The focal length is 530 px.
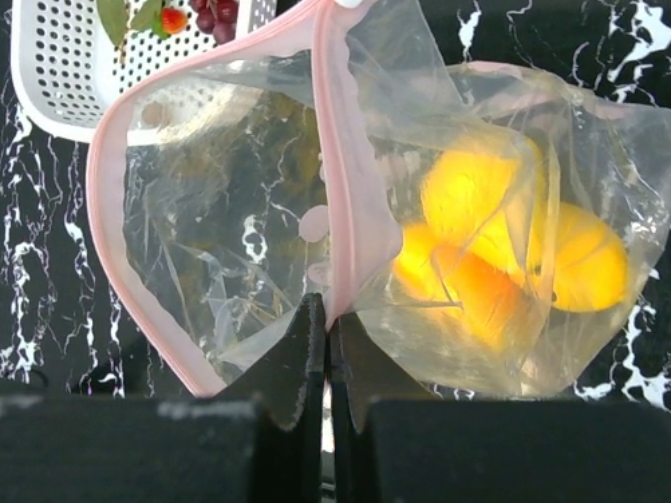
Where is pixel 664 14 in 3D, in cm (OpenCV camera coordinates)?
(22.9, -16.5, 35.7)

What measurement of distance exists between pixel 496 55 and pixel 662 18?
0.368ft

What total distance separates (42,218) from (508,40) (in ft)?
1.64

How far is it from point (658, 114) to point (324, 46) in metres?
0.32

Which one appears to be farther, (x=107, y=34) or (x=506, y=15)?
(x=107, y=34)

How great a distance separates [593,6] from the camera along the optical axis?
14.65 inches

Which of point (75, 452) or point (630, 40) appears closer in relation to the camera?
point (75, 452)

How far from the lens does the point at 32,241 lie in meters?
0.57

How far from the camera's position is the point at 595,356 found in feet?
1.25

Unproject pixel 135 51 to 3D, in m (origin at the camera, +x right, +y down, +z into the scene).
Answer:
(-0.196, -0.197, 0.506)

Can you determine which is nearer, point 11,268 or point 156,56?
point 156,56

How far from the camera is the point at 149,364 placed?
20.72 inches

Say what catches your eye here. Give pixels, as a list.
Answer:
- zipper [338,138]
- zip-top bag [235,218]

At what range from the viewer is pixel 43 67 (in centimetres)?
47.4

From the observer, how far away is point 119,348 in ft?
1.76

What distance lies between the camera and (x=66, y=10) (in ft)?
1.60

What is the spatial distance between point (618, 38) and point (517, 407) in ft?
1.37

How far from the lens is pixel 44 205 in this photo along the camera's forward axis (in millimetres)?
565
